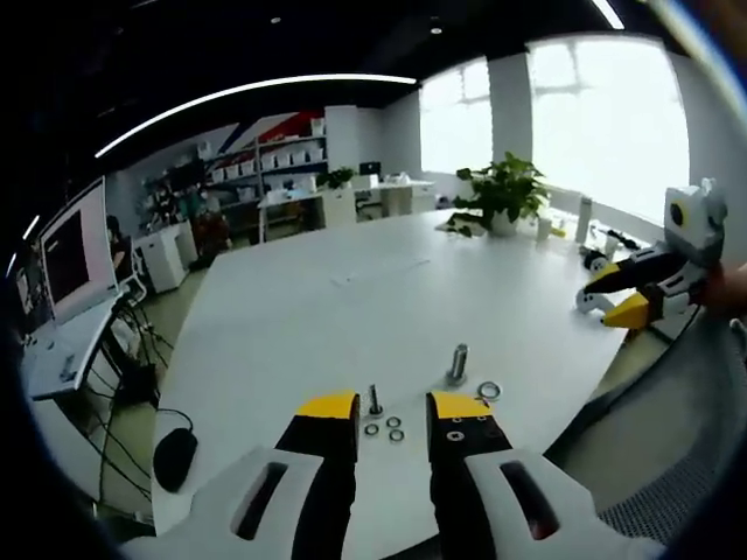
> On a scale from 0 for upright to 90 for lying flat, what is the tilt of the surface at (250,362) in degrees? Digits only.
90
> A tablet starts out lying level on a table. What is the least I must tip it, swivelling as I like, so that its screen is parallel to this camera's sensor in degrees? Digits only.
63
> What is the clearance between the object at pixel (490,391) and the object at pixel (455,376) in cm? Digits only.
2.3
